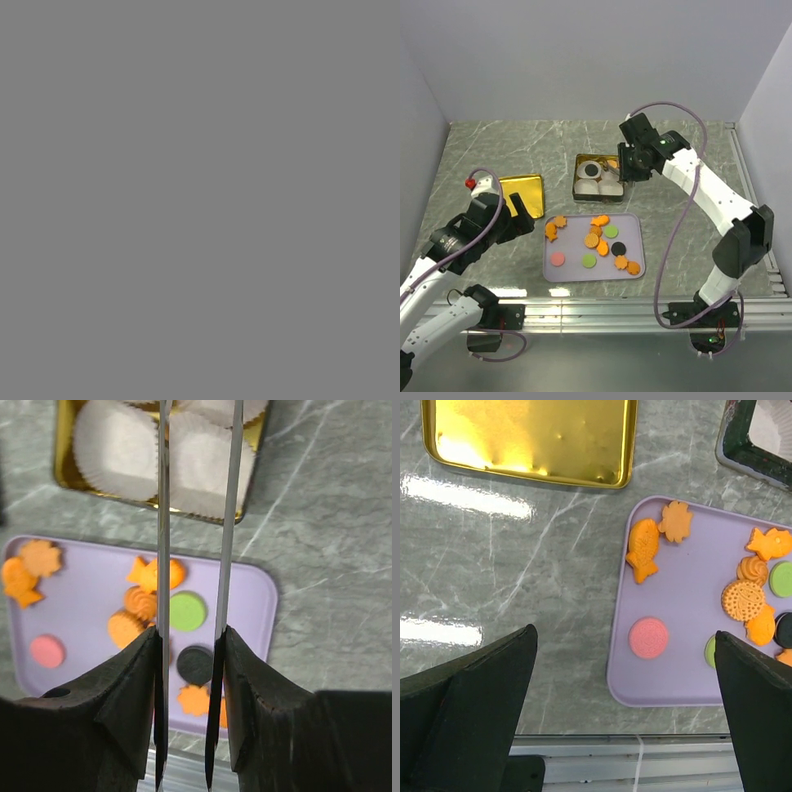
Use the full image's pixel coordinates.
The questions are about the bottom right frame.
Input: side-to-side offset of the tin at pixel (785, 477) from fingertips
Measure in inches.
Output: 6.6 in to the right
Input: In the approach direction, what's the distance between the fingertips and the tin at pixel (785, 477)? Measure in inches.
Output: 9.8 in
